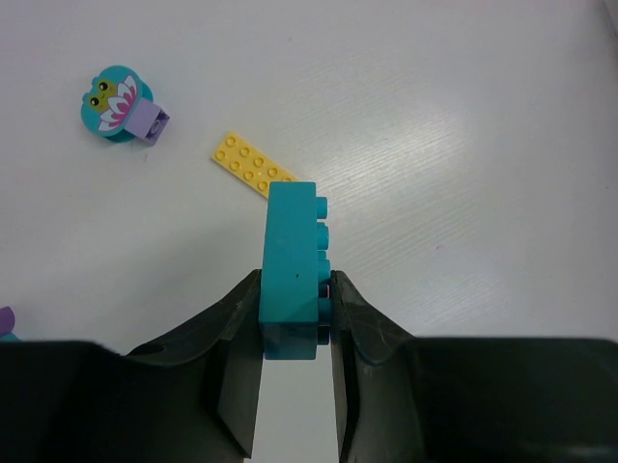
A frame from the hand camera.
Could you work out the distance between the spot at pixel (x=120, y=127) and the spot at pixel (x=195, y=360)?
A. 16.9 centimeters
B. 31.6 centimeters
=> B
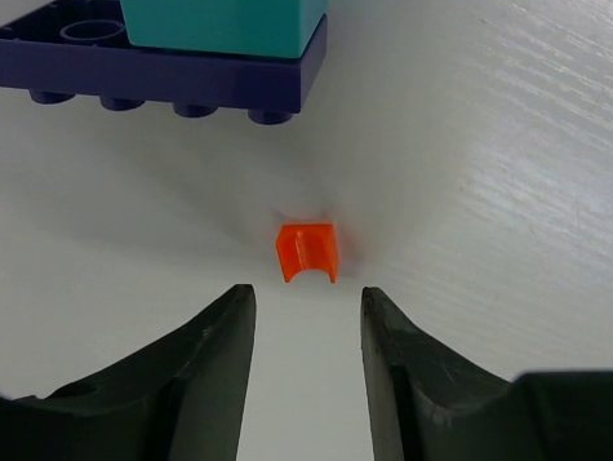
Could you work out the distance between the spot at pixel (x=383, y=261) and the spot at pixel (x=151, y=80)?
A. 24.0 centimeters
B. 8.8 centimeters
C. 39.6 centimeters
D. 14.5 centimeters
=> B
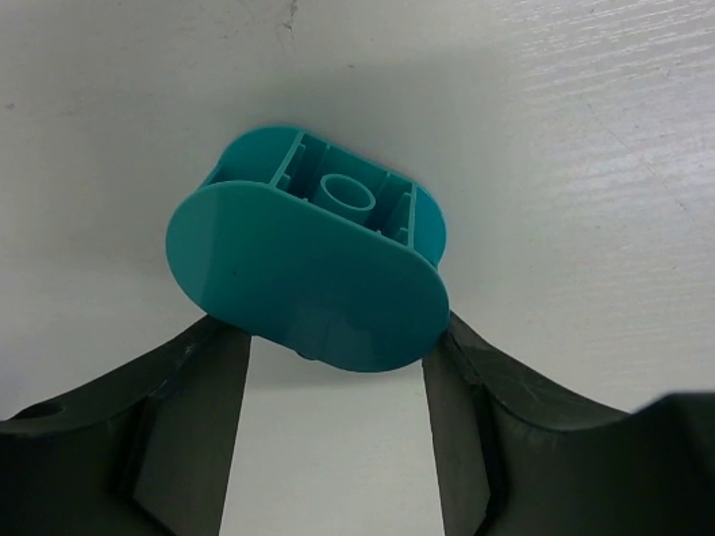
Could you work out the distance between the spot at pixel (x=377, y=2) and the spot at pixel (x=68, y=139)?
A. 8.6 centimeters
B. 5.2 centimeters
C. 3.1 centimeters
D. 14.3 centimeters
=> A
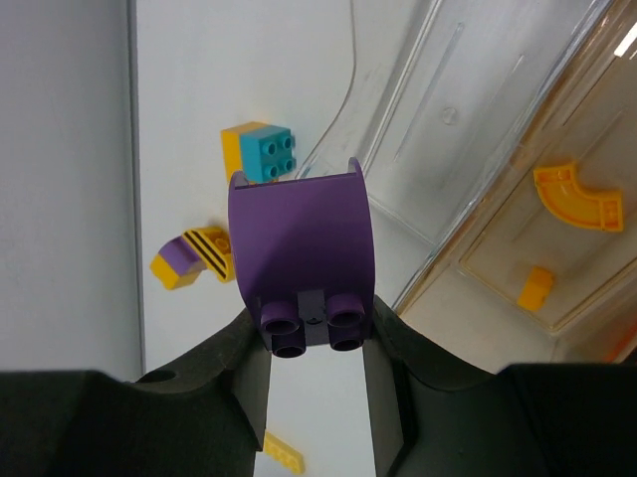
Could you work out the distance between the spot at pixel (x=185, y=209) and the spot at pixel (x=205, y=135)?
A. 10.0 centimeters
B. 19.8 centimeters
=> A
